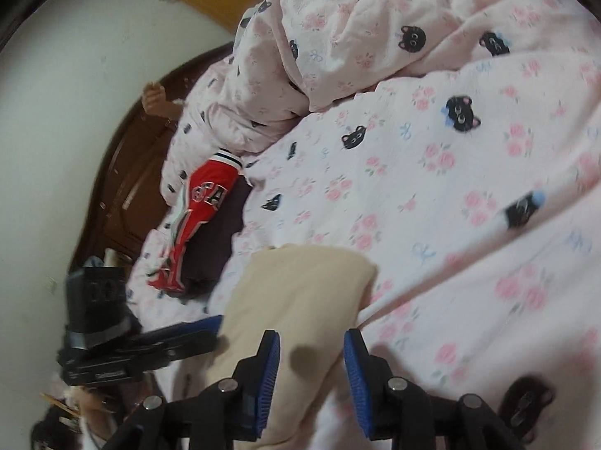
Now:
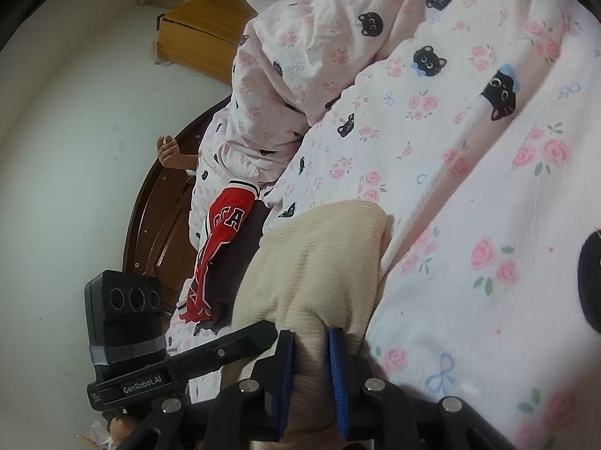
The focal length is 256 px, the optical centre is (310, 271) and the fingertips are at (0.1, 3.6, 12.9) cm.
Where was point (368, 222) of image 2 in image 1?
[356, 275]
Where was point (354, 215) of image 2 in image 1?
[344, 267]
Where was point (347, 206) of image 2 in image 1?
[340, 254]
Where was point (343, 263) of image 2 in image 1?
[327, 310]
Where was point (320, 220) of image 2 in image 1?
[312, 263]
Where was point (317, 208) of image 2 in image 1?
[309, 239]
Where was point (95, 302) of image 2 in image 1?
[76, 295]
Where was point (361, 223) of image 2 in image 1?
[349, 276]
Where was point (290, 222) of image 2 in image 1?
[282, 252]
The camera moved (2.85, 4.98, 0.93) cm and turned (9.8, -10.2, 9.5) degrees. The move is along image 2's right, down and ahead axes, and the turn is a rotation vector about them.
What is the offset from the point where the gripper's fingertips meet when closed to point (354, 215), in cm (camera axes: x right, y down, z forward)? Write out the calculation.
Match in image 1: (344, 267)
Lens distortion: small
Without the rotation = (344, 267) rotated by (-9.8, 10.2, -9.5) degrees = (395, 302)
Shift in y = 302 - 215 = 87 px
Pixels from centre = 302 - 271 = 31 px
Depth = (focal length * move down - pixels from centre * move ahead) / shift = (256 * 4.98 - 31 * 0.93) / 87 = (1274.88 - 28.83) / 87 = 1246.05 / 87 = 14.3 cm
Right of the camera ≈ 2.6 cm
Down from the camera ≈ -3.2 cm
Offset = (right, down, depth) - fingertips = (2.6, -3.2, 14.3) - (0.1, 3.6, 12.9) = (2.5, -6.8, 1.4) cm
Between the fingers? no
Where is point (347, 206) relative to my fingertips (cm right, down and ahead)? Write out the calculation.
Match in image 1: (340, 254)
Lens distortion: small
Without the rotation = (340, 254) rotated by (-9.8, 10.2, -9.5) degrees = (388, 289)
Shift in y = 289 - 206 = 83 px
Pixels from centre = 289 - 271 = 18 px
Depth = (focal length * move down - pixels from centre * move ahead) / shift = (256 * 4.98 - 18 * 0.93) / 83 = (1274.88 - 16.74) / 83 = 1258.14 / 83 = 15.2 cm
Right of the camera ≈ 2.3 cm
Down from the camera ≈ -4.0 cm
Offset = (right, down, depth) - fingertips = (2.3, -4.0, 15.2) - (0.1, 3.6, 12.9) = (2.2, -7.6, 2.3) cm
Between the fingers? no
